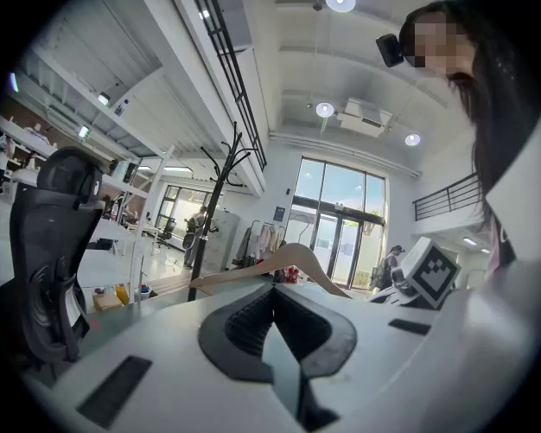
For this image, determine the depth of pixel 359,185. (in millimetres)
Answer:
Depth: 4240 mm.
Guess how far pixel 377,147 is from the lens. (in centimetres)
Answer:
The depth is 378.1 cm.
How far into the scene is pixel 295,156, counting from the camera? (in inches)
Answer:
The depth is 174.5 in.
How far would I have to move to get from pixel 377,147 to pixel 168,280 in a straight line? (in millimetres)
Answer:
~7276 mm
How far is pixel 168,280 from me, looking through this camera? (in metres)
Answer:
Maybe 1.897 m.
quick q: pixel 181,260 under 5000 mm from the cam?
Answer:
yes
